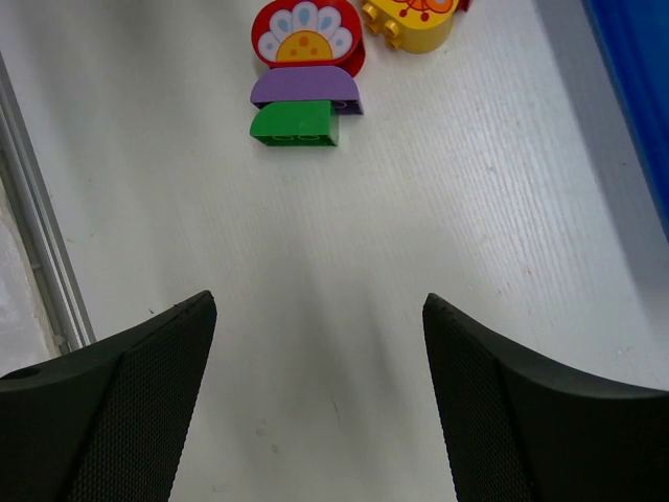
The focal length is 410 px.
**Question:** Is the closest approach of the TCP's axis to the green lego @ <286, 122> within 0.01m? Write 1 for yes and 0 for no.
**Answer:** 0

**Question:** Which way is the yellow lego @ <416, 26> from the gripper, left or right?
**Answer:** It's right for the yellow lego @ <416, 26>.

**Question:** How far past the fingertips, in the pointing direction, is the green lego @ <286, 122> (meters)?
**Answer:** Around 0.13m to go.

